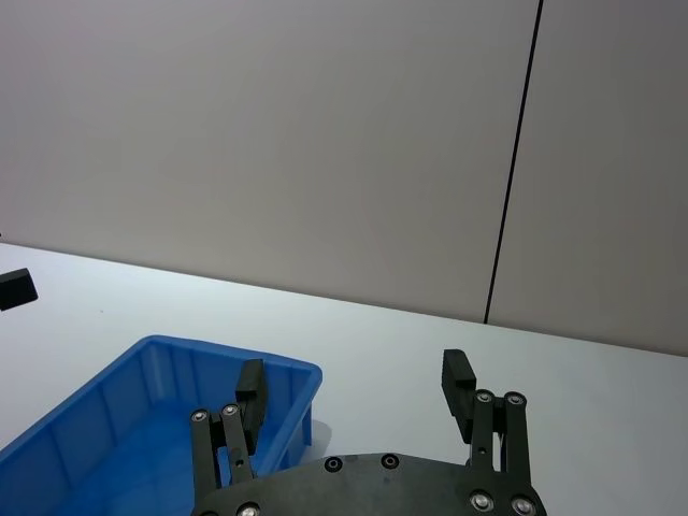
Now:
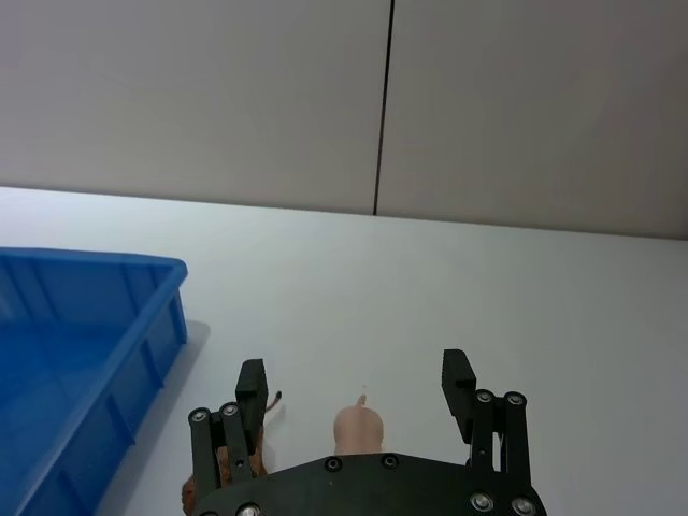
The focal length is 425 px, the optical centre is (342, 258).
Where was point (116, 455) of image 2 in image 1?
out of view
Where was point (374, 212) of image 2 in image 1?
[485, 320]
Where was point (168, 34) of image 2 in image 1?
[311, 155]
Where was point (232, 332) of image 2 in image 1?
[352, 437]
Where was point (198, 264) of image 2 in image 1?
[318, 361]
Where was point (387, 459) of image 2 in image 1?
on the gripper
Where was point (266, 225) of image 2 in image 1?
[379, 325]
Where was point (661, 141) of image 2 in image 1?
out of view
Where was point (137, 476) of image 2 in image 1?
out of view
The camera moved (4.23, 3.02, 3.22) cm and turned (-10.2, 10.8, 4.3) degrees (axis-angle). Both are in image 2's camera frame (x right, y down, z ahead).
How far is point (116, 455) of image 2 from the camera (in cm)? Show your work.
Same point in image 1: out of view, so can't triangulate
Estimated depth ≈ 26.7 cm
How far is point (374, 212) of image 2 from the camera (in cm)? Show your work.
Same point in image 1: (485, 320)
Lens distortion: small
With the camera's turn undone = (485, 320) rotated by (10.2, -10.8, -4.3) degrees = (401, 235)
Parallax in x = 401 − 374 = 27 px
Pixels from centre = 401 − 342 = 59 px
Depth = (focal length × move right − pixels from centre × move ahead) / parallax = (425 × 4.23 − 59 × 3.22) / 27 = (1797.75 − 189.98) / 27 = 1607.77 / 27 = 59.5 cm
